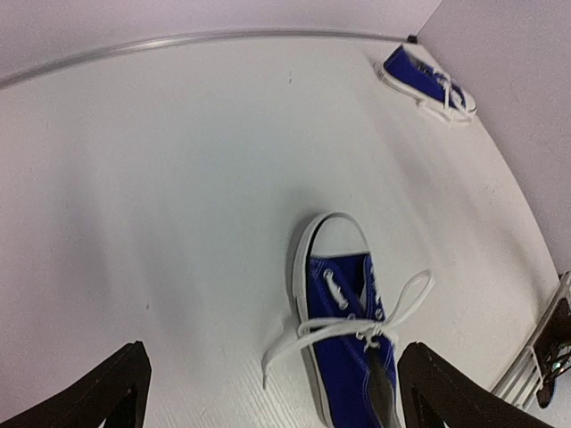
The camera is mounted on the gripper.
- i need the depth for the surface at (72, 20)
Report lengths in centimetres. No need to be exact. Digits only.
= 33
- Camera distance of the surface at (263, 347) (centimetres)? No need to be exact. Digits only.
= 29
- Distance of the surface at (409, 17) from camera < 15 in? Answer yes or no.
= No.
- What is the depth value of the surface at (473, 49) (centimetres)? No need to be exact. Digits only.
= 59
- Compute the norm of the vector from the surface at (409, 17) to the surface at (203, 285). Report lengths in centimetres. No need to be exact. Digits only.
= 80
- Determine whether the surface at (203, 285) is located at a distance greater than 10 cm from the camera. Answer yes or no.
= Yes.
